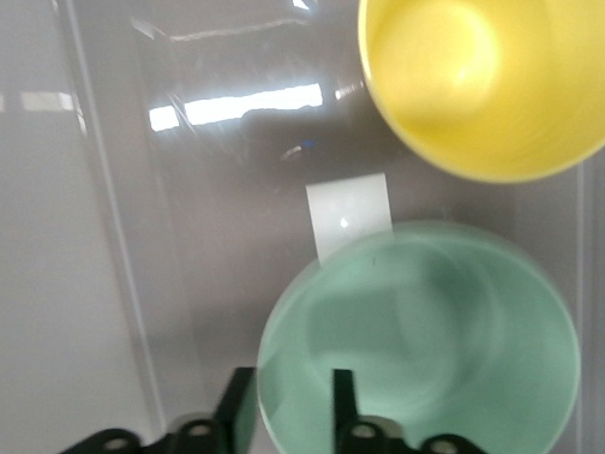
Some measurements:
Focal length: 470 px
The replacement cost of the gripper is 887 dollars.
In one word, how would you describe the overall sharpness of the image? Blurry
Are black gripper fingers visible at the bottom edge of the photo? Yes, black gripper fingers are visible there.
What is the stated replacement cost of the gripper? 887 dollars
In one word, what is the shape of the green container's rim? Circular
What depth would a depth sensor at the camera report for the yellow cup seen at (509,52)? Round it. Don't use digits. eighteen centimetres
